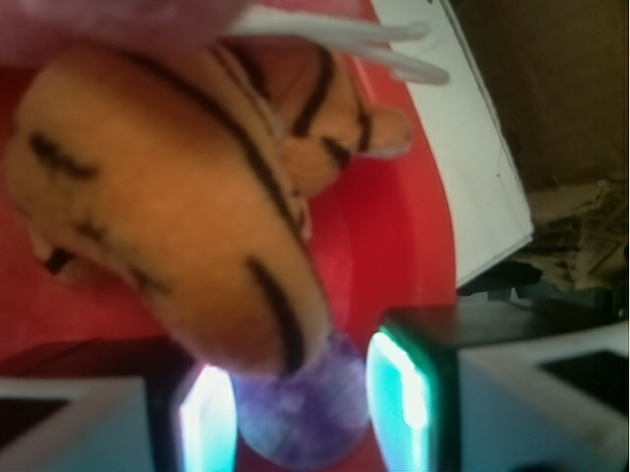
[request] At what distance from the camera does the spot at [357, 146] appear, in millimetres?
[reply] 48 mm
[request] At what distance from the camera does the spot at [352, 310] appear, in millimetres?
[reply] 77 mm
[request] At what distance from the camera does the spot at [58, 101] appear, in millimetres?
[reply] 28 mm
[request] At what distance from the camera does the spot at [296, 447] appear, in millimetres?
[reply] 63 mm
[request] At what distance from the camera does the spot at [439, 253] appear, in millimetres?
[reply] 66 mm
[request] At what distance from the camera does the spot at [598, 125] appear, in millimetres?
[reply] 84 mm
